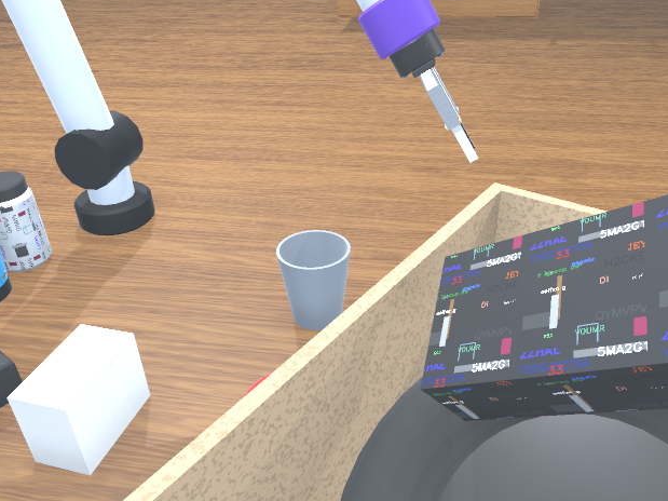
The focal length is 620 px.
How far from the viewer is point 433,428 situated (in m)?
0.36

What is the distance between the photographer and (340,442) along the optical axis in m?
0.38

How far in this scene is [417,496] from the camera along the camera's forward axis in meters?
0.34

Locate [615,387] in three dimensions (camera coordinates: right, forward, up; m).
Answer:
(0.125, 0.270, -0.061)

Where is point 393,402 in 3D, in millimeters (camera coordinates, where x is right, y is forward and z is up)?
(41, 424, -105)

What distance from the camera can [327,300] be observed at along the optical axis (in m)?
0.58

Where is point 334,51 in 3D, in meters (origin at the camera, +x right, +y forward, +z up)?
(0.000, 1.512, 0.488)

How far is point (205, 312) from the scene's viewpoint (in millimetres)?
636

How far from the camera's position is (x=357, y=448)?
0.40 meters

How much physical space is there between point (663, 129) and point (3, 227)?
38.66 inches

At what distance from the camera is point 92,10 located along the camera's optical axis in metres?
2.08

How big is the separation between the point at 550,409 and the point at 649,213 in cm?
10.7

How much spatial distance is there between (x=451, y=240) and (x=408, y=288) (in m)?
0.06

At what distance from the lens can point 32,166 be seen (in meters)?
0.97

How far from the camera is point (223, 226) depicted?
2.588ft

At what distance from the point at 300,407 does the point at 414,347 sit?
0.13 meters
